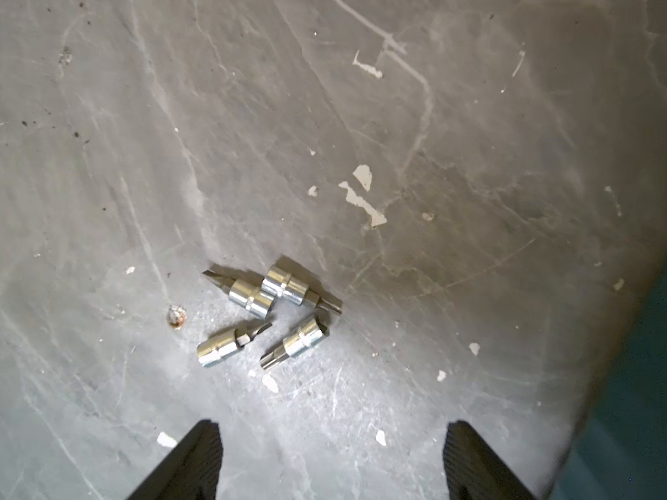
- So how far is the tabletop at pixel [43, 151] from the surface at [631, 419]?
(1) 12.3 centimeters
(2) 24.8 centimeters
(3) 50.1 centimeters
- 2
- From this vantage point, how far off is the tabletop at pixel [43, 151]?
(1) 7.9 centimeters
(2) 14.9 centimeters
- 2
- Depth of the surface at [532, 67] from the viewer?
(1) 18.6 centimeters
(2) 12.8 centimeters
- 2
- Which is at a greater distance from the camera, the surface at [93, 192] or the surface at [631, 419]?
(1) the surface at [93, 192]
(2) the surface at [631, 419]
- 1
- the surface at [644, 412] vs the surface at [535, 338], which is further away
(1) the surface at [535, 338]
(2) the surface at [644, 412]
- 1
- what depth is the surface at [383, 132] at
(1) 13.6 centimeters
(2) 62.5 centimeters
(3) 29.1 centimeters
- 1
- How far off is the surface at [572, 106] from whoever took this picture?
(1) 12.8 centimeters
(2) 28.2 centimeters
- 1
